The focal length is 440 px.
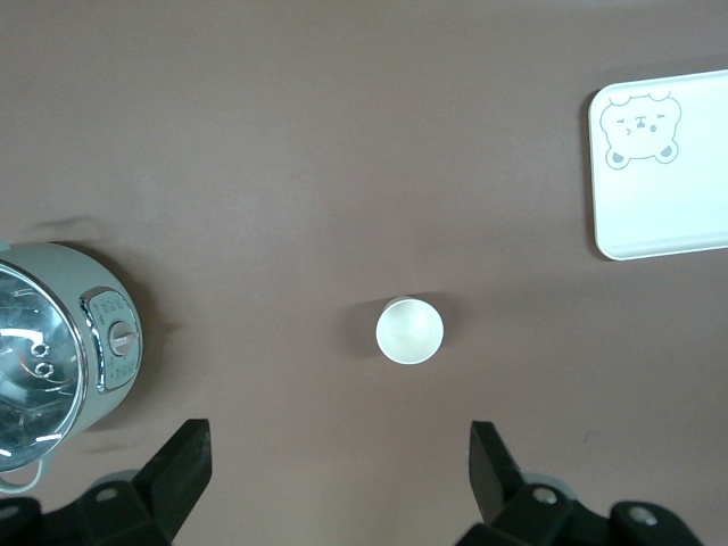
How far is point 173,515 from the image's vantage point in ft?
0.407

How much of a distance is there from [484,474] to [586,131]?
552 millimetres

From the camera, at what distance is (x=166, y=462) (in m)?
0.122

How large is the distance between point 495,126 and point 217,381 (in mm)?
499

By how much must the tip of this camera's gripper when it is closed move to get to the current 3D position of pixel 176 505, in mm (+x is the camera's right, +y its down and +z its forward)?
(-45, 3, -38)

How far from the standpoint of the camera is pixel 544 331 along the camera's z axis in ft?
1.944

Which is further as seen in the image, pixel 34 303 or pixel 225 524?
pixel 225 524

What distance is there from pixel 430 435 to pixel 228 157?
18.13 inches

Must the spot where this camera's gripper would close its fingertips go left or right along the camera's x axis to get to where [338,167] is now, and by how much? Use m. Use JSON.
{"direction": "left", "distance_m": 0.027}

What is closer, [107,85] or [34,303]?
[34,303]

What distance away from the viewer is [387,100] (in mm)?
555

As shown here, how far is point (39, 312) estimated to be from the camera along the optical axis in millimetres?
513

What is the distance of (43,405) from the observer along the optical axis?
54.0 cm

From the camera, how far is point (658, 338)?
59.4 cm

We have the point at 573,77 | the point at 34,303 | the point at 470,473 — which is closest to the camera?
the point at 470,473

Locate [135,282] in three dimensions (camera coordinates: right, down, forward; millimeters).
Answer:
(-309, 6, 585)

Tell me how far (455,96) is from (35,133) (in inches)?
21.15

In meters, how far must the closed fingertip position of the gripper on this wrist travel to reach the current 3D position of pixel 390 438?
0.478

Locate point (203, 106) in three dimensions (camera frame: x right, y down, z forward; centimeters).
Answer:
(-20.8, -21.7, 55.5)

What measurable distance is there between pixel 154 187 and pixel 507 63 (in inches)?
18.80

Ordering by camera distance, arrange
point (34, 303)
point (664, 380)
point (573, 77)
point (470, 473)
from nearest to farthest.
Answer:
point (470, 473), point (34, 303), point (573, 77), point (664, 380)

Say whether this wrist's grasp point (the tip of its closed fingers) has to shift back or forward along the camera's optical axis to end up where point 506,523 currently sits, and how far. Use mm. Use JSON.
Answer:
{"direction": "back", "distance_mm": 70}

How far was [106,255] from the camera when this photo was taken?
580mm

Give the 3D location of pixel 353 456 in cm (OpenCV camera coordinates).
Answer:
(-2.0, 25.0, 61.6)

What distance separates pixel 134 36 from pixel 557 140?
54.8 centimetres

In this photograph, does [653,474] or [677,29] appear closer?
[677,29]

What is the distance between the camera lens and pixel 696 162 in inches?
22.13
